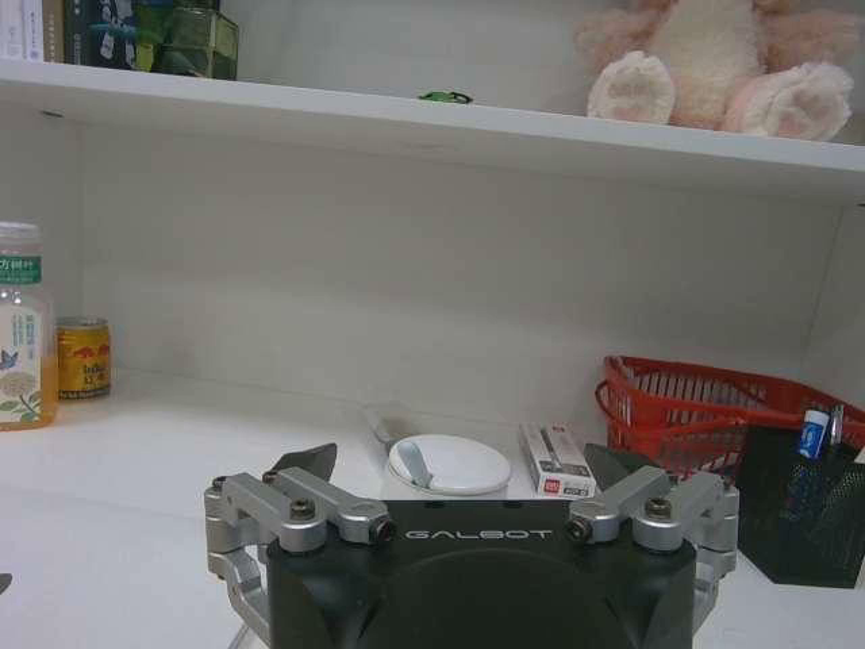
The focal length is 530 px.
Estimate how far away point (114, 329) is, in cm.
74.4
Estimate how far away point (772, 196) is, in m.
0.59
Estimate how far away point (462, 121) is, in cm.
41.7
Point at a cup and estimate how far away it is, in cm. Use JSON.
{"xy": [466, 477], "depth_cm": 33.7}
